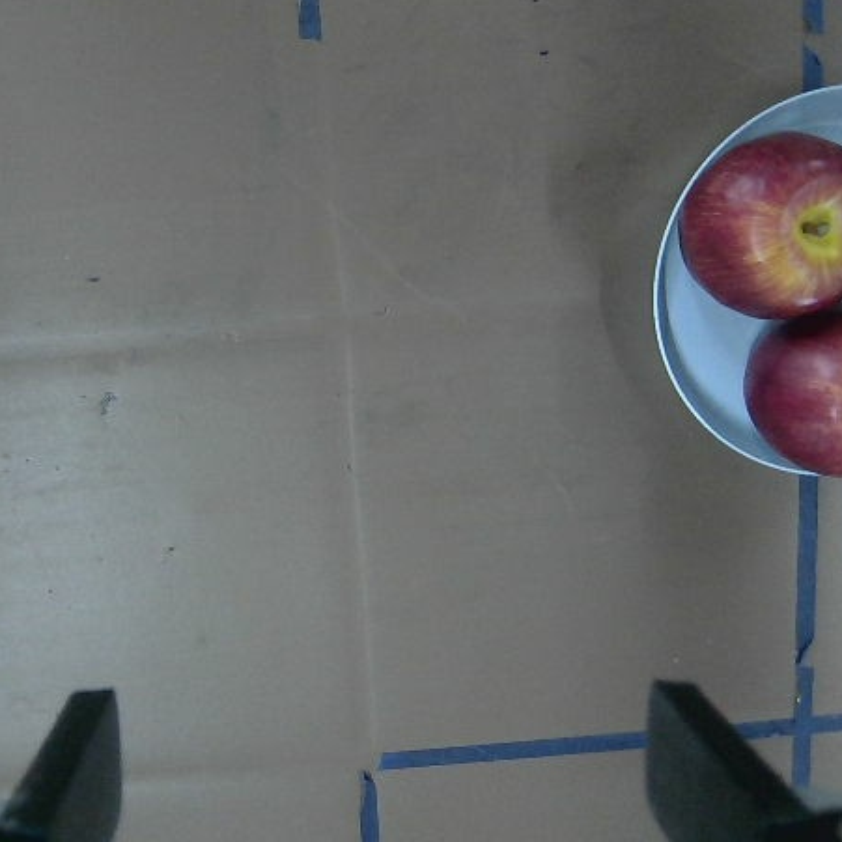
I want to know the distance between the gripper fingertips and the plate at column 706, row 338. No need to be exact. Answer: about 33 centimeters
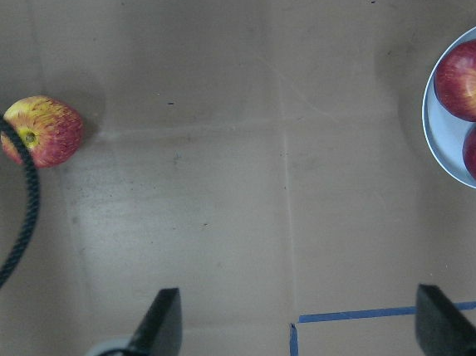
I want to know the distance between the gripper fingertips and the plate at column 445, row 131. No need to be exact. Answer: about 33 centimeters
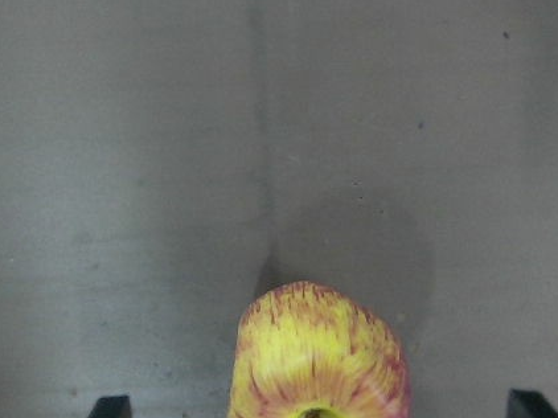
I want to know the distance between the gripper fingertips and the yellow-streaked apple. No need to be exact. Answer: about 3 centimeters
